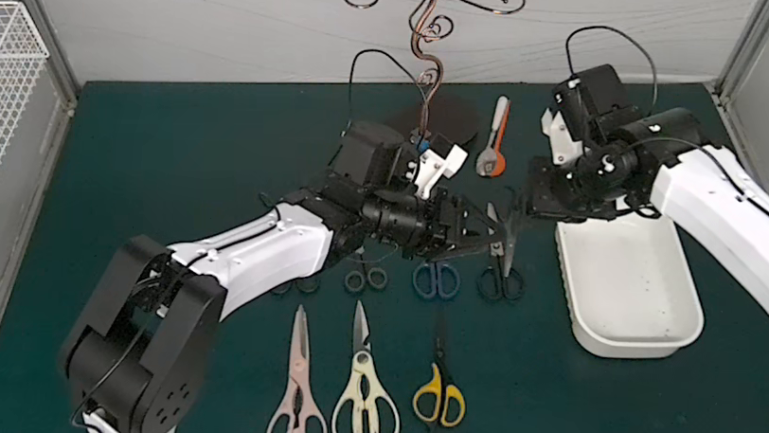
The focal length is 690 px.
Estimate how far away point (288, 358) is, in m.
0.91
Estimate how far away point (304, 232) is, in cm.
65.7
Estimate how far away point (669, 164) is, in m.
0.57
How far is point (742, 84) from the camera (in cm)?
123.5
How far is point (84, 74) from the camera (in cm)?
124.7
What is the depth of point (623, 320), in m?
0.95
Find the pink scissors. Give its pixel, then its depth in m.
(303, 420), 0.863 m
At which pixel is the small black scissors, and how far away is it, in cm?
(378, 278), 99.0 cm
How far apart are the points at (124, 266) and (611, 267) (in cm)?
69.7
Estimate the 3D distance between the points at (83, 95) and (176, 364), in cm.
89.0
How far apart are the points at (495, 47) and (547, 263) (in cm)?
41.2
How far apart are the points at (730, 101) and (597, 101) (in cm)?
75.4
